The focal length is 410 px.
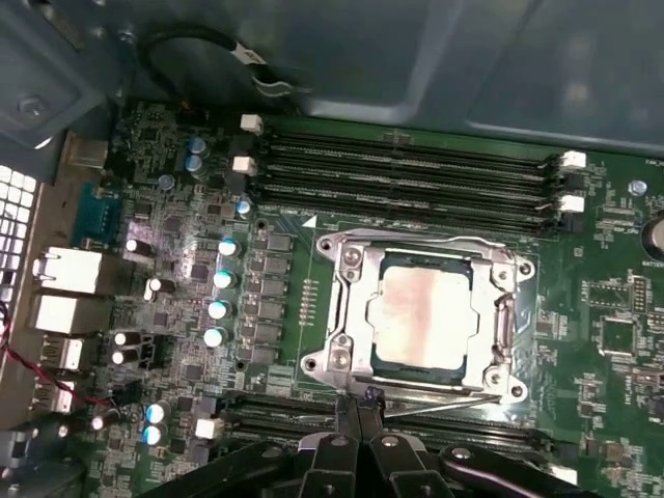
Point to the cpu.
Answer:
[425,312]

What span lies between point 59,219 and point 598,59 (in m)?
0.22

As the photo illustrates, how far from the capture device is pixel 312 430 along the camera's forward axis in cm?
17.4

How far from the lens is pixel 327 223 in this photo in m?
0.20

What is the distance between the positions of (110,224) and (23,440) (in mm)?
96

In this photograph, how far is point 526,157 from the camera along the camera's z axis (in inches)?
7.82

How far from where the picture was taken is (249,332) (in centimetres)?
19.1

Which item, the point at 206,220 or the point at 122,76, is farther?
the point at 206,220

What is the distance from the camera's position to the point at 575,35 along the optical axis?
131 millimetres

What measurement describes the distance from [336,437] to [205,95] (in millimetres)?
165

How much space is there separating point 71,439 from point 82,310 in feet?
0.21

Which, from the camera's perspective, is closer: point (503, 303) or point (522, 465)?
point (522, 465)

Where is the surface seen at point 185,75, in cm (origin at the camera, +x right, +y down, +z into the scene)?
(-6.4, -7.9, 18.0)

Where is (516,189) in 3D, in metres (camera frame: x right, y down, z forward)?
(0.089, -0.031, 0.196)

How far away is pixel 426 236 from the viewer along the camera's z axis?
19.5 cm

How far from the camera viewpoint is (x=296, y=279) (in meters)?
0.20

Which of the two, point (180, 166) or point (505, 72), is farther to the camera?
point (180, 166)

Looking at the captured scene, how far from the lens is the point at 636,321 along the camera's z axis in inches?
7.50
